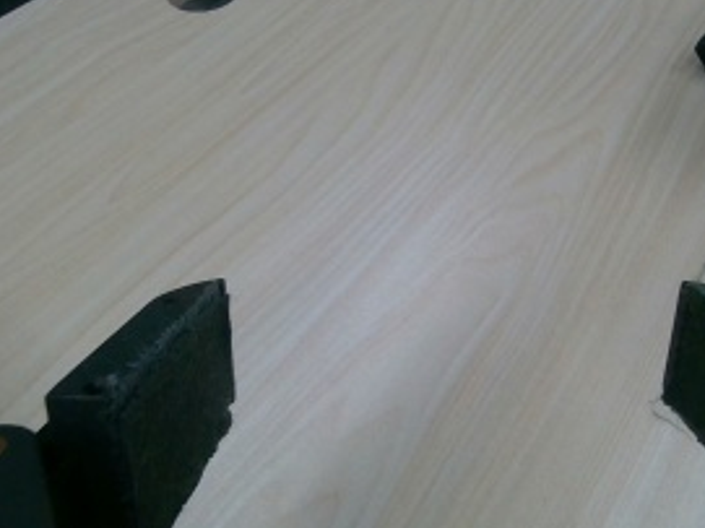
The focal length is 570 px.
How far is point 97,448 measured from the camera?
0.066 metres

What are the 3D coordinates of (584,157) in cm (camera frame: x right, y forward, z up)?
(12.8, 30.2, 5.9)

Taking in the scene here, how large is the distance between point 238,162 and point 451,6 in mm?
188

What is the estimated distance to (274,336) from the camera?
0.832 feet

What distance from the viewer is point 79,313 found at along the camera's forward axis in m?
0.266

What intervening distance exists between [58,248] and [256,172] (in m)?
0.102

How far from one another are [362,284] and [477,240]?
61 mm

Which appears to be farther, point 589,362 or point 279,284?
point 279,284

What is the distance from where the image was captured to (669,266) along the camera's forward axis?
0.261 meters

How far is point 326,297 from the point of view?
263 millimetres

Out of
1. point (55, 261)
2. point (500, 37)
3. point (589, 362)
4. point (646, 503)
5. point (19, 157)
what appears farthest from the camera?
point (500, 37)

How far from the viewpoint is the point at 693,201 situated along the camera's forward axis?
282 mm

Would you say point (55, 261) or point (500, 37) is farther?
point (500, 37)

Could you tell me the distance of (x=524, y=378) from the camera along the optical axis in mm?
236

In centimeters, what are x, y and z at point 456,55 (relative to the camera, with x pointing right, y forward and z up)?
(6.6, 35.2, 13.1)

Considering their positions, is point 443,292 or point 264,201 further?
point 264,201

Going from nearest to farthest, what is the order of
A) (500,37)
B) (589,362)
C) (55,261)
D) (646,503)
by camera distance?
(646,503)
(589,362)
(55,261)
(500,37)

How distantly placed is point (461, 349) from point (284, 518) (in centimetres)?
9.9

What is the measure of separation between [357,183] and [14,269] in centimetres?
17.0

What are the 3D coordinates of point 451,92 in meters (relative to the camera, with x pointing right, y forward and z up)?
(0.059, 0.334, 0.102)

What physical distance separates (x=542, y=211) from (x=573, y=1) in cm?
18.9

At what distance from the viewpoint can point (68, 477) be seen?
6.7cm

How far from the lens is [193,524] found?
0.213 metres
